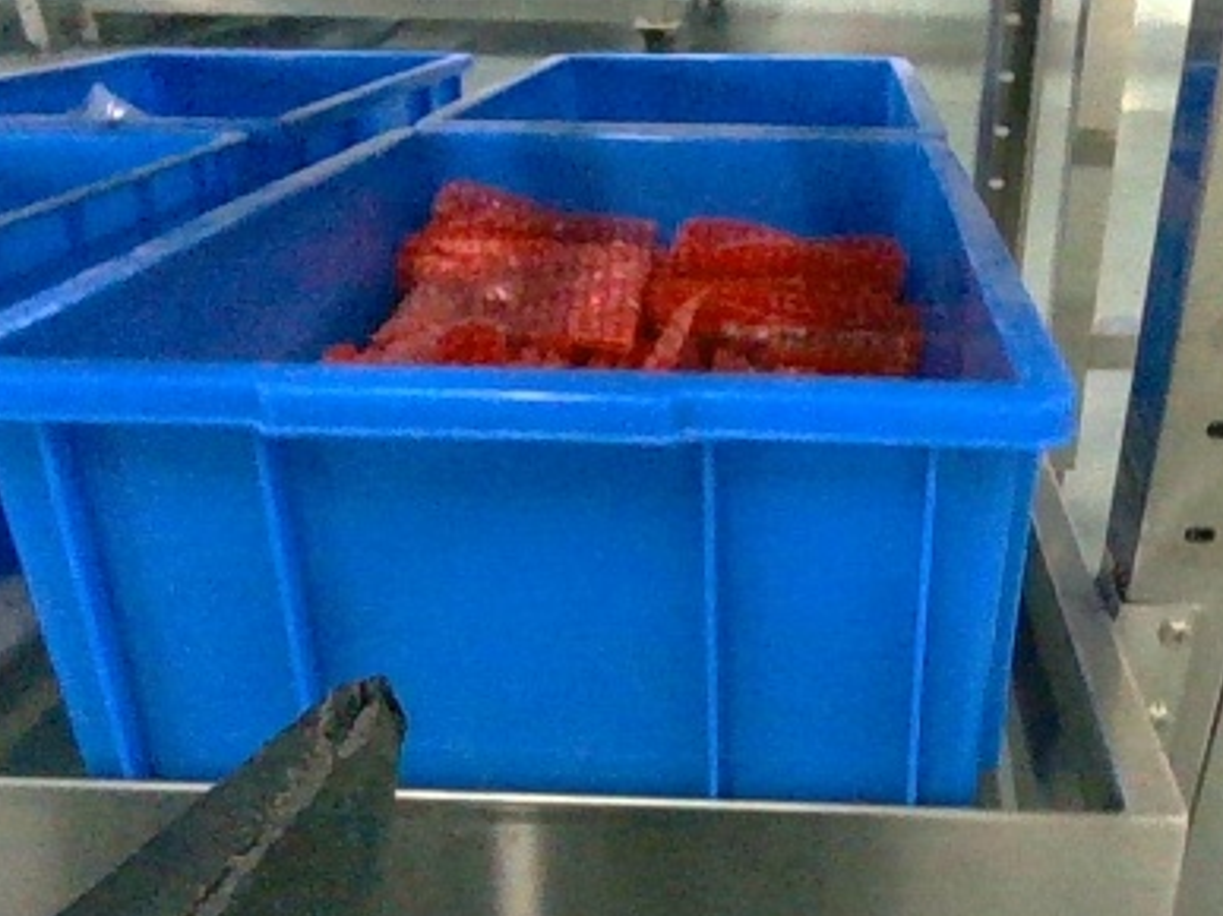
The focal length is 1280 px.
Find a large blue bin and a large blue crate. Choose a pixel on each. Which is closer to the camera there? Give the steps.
Large blue bin: at (393, 96), depth ≈ 103.7 cm
Large blue crate: at (595, 86), depth ≈ 126.3 cm
Comparison: 103.7 < 126.3
Answer: large blue bin
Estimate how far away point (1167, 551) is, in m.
0.523
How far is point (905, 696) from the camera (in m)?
0.416
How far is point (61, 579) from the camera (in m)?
0.408
